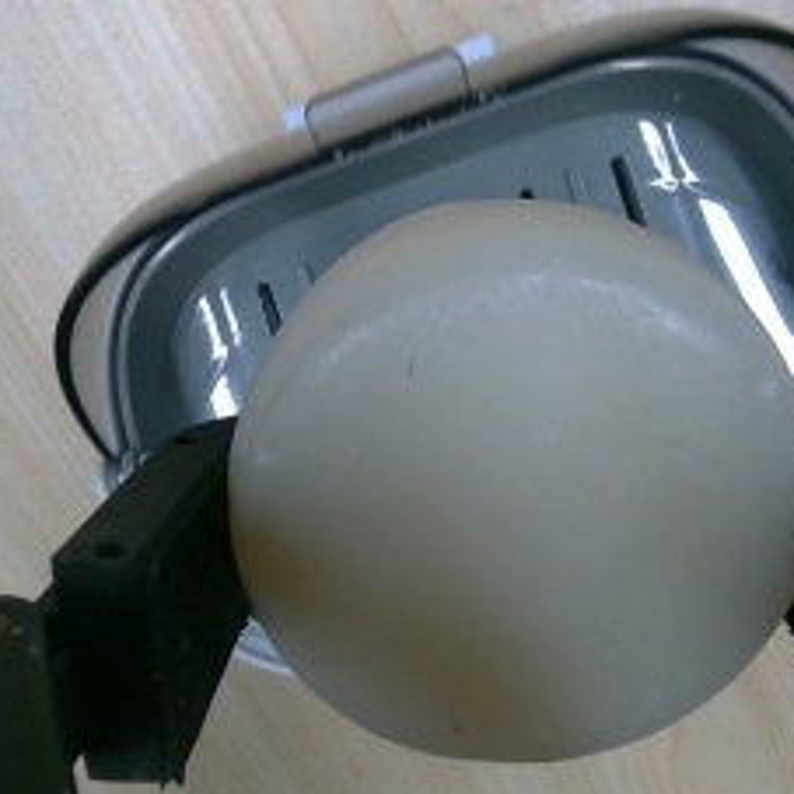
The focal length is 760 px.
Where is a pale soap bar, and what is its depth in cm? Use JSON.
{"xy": [522, 543], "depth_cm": 7.5}
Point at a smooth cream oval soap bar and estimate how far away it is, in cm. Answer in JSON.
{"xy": [522, 473], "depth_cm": 7.3}
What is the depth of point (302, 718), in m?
0.200
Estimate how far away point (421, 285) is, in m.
0.069
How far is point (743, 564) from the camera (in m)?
0.077
